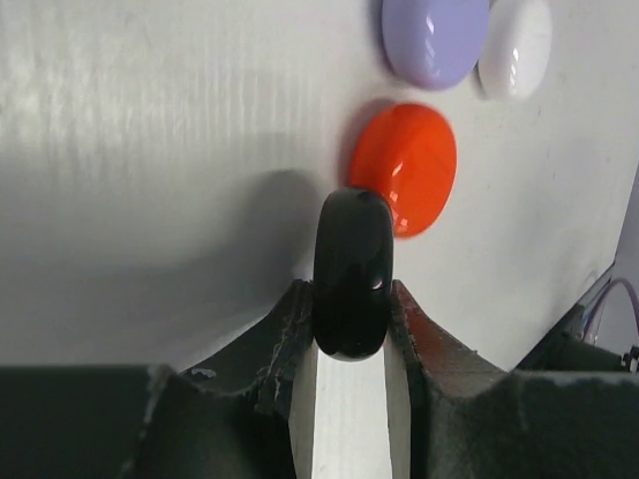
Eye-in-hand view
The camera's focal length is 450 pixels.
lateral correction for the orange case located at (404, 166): Right: 1.6 cm.
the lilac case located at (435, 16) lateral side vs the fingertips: Right.
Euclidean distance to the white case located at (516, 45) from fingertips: 12.9 cm.
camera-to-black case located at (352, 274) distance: 11.0 cm.
